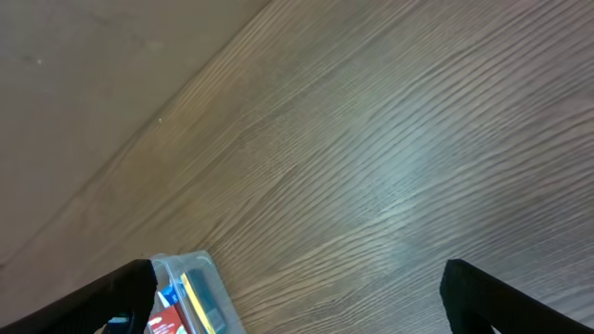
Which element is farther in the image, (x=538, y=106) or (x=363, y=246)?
(x=363, y=246)

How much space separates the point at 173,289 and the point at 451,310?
45.3 centimetres

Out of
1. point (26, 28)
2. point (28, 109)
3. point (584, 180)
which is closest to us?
point (584, 180)

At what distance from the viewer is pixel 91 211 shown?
2.233 feet

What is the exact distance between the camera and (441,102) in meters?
0.38

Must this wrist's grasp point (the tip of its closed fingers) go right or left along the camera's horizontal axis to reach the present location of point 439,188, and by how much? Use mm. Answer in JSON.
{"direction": "right", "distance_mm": 181}

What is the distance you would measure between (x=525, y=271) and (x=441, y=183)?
128mm

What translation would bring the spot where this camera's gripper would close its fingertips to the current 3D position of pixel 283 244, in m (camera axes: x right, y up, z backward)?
(-0.016, -0.087, -0.370)

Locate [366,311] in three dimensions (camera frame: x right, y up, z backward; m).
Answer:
(0.098, -0.198, -0.407)

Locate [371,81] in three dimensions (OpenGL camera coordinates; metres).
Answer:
(0.107, 0.117, -0.415)

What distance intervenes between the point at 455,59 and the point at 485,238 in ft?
0.72

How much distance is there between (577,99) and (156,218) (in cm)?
65.7

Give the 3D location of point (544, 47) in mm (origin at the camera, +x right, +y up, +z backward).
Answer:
(278, 131, -332)

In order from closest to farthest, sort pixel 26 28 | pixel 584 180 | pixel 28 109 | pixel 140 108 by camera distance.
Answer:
pixel 584 180, pixel 26 28, pixel 28 109, pixel 140 108

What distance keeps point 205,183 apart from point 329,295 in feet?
0.92

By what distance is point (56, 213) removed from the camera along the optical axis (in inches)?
29.22

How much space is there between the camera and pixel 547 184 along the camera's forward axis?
326 millimetres

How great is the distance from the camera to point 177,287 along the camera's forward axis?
0.45 m

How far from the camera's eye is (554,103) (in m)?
0.33

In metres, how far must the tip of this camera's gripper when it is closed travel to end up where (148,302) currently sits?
0.05

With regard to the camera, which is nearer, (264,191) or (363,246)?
(363,246)

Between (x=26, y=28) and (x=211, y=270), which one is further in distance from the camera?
(x=211, y=270)

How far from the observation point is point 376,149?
0.41 metres

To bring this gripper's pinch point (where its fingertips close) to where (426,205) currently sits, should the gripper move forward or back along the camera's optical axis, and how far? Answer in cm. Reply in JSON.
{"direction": "forward", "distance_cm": 28.4}

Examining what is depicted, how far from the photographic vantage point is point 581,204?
1.029 feet

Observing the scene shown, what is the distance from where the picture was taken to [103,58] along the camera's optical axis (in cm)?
45.1

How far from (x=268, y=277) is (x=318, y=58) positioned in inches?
13.65
